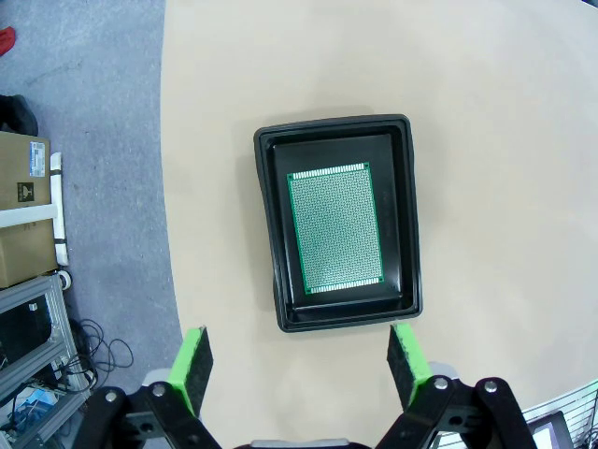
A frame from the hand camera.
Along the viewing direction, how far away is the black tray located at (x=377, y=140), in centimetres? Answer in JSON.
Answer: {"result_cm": 30.7}
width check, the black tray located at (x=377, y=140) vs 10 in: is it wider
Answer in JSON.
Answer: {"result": false}
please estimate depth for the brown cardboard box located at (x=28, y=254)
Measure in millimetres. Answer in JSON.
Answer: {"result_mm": 1011}
